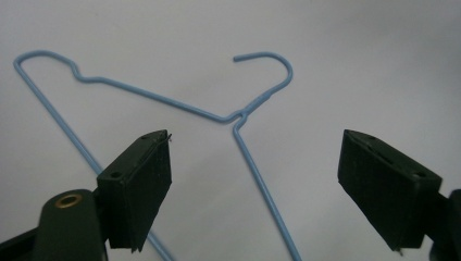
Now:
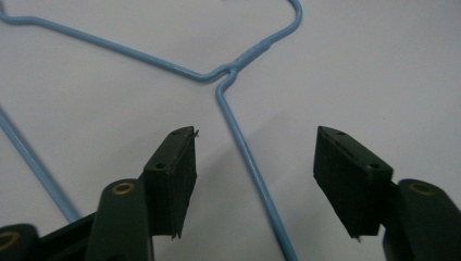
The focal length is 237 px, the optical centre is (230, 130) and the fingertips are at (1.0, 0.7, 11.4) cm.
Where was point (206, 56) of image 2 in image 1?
[224, 103]
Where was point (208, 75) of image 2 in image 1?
[226, 118]
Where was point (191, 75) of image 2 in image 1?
[214, 117]
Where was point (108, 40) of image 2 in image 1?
[154, 93]
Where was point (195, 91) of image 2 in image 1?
[217, 130]
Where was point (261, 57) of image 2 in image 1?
[263, 105]
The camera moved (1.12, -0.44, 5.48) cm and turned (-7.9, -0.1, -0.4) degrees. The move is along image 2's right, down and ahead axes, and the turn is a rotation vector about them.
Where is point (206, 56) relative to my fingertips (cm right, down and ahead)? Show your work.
Match in image 1: (224, 103)
Lens distortion: small
With the camera's turn undone = (224, 103) rotated by (7.9, 0.1, 0.4) degrees = (225, 69)
Shift in x = 225 - 206 = 19 px
Pixels from centre = 225 - 230 = -5 px
Depth = (focal length · move right - pixels from centre · move ahead) / shift = (237 · 1.12 - (-5) · 5.48) / 19 = (265.44 - (-27.4)) / 19 = 292.84 / 19 = 15.4 cm
Right of the camera = (x - centre x) · depth / focal length = (206 - 230) · 15.4 / 237 = -1.6 cm
Down from the camera = (y - centre y) · depth / focal length = (56 - 130) · 15.4 / 237 = -4.8 cm
Offset = (right, down, depth) - fingertips = (-1.6, -4.8, 15.4) - (1.0, 0.7, 11.4) = (-2.6, -5.5, 4.0) cm
Between the fingers? no
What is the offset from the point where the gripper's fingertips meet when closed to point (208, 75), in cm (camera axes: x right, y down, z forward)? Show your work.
Match in image 1: (226, 118)
Lens distortion: small
With the camera's turn undone = (226, 118) rotated by (7.9, 0.1, 0.4) degrees = (227, 85)
Shift in x = 227 - 208 = 19 px
Pixels from centre = 227 - 230 = -3 px
Depth = (focal length · move right - pixels from centre · move ahead) / shift = (237 · 1.12 - (-3) · 5.48) / 19 = (265.44 - (-16.44)) / 19 = 281.88 / 19 = 14.8 cm
Right of the camera = (x - centre x) · depth / focal length = (208 - 230) · 14.8 / 237 = -1.4 cm
Down from the camera = (y - centre y) · depth / focal length = (75 - 130) · 14.8 / 237 = -3.4 cm
Offset = (right, down, depth) - fingertips = (-1.4, -3.4, 14.8) - (1.0, 0.7, 11.4) = (-2.4, -4.1, 3.4) cm
Between the fingers? no
